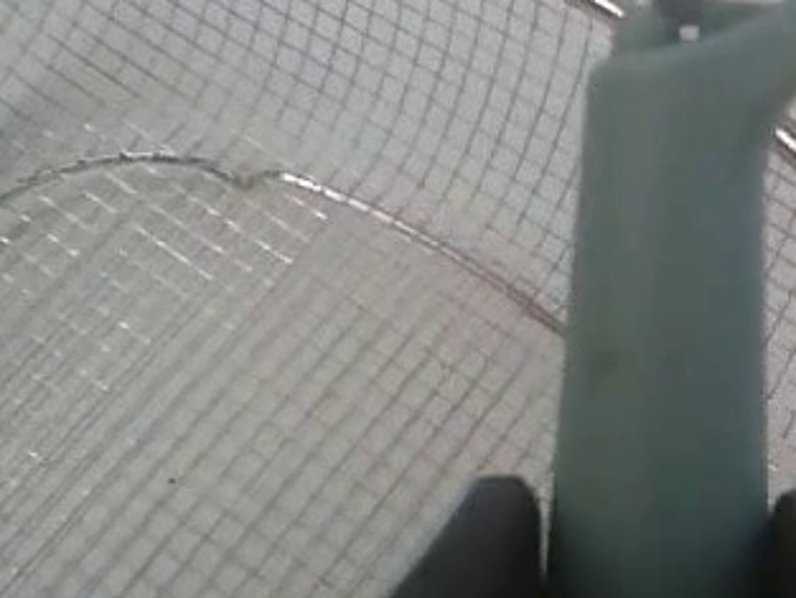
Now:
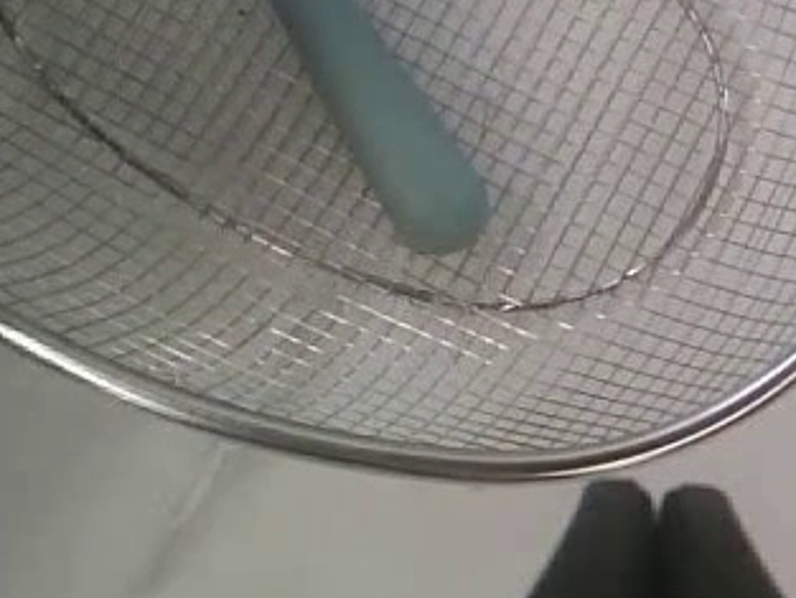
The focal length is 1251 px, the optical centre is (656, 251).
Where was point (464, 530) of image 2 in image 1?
out of view
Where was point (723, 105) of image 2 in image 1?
out of view
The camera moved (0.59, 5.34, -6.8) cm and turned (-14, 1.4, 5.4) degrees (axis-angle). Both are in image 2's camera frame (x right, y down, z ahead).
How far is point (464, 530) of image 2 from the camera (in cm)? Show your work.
Match in image 1: out of view, so can't triangulate
Estimated depth ≈ 31.2 cm
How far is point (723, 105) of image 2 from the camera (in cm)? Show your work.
Match in image 1: out of view, so can't triangulate
Estimated depth ≈ 33.4 cm
